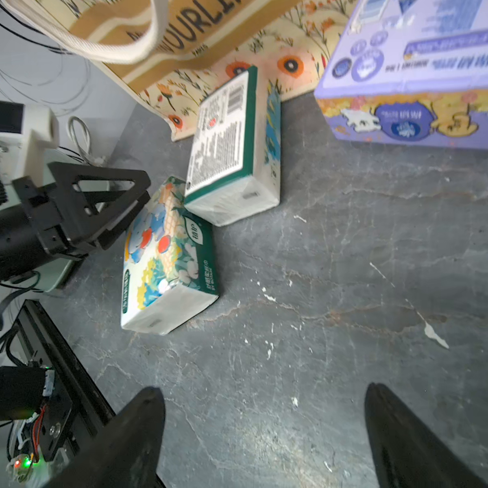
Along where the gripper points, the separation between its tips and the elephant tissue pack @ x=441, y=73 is 12 centimetres.
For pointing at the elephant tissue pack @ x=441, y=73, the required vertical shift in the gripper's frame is up.
